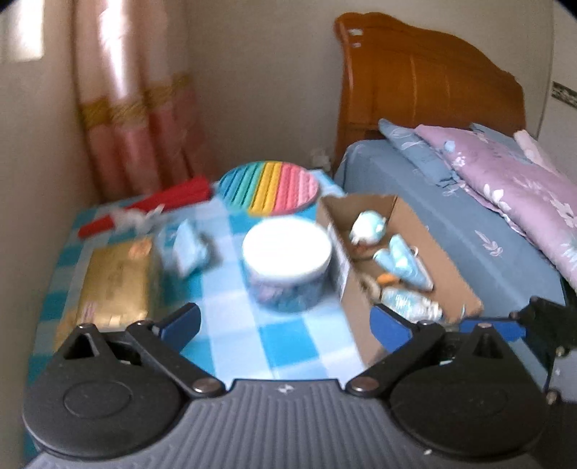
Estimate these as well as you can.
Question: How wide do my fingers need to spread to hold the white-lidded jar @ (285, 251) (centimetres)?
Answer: 8.9 cm

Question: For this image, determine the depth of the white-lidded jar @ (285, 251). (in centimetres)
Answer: 29.0 cm

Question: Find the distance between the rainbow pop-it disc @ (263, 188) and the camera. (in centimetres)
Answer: 51.1 cm

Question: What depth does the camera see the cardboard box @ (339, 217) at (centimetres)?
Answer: 39.3 cm

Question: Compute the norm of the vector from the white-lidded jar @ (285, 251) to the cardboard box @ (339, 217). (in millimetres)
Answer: 139 mm

